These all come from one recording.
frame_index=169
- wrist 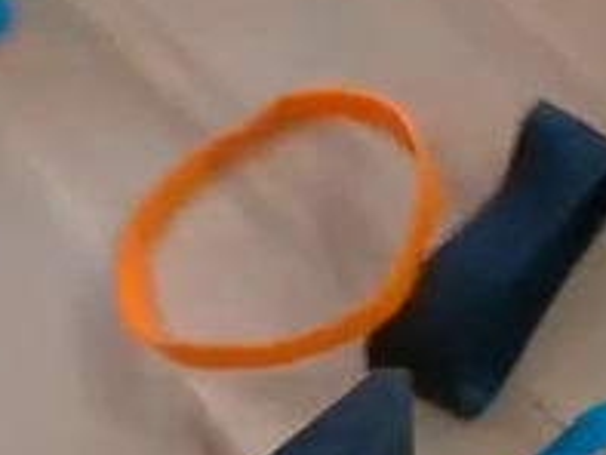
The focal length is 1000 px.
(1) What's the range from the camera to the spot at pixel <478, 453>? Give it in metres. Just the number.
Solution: 0.164
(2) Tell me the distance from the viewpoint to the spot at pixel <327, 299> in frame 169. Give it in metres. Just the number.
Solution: 0.180
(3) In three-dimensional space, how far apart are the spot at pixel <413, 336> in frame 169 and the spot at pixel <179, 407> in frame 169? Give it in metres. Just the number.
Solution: 0.048
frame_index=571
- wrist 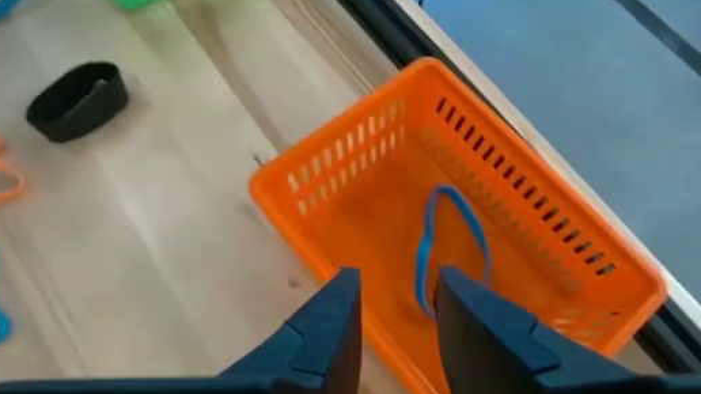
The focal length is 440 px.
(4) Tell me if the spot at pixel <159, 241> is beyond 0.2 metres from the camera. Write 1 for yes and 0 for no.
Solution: 1
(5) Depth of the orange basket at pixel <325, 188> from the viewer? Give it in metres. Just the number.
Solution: 0.234
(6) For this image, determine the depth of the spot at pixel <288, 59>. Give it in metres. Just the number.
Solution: 0.285
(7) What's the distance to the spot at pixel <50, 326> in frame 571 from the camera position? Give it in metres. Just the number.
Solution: 0.220
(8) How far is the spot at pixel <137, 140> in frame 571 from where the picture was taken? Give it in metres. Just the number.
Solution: 0.260
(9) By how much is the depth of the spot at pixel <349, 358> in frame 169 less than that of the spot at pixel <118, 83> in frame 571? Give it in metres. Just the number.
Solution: 0.081
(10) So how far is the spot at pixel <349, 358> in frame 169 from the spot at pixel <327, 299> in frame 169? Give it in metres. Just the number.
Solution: 0.012
